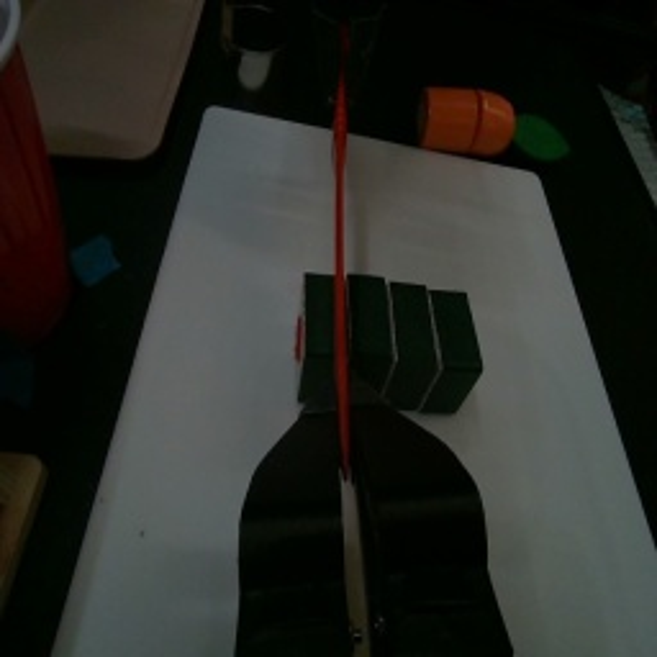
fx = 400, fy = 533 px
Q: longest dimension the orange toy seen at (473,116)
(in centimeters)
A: 7.9 cm.
